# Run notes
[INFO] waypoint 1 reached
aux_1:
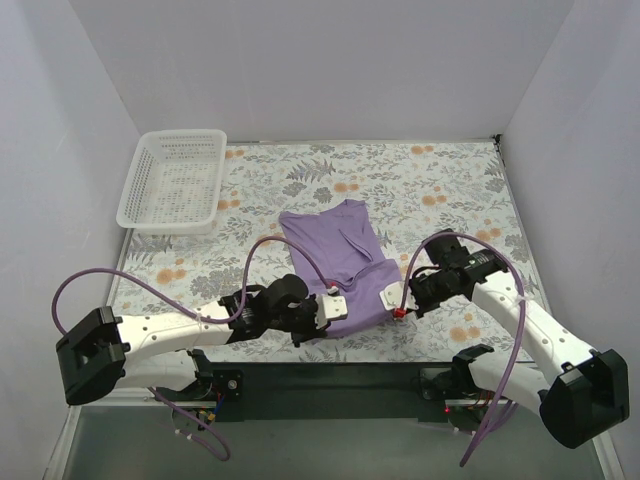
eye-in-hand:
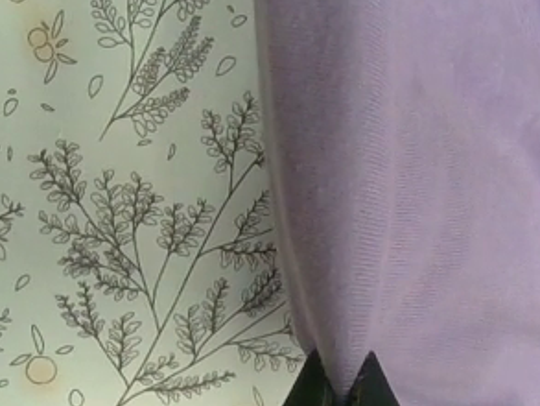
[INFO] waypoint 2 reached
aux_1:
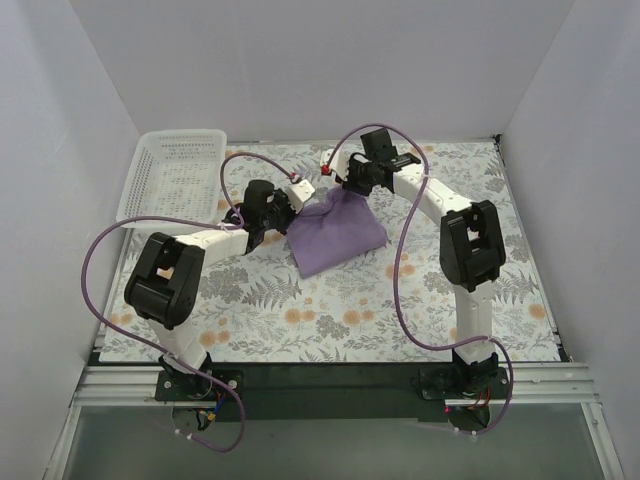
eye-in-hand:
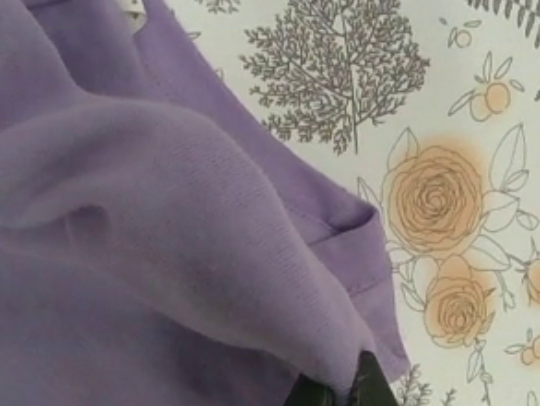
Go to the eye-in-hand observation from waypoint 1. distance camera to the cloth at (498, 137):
0.213 metres
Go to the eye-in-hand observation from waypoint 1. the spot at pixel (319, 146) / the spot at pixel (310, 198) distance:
0.010 metres
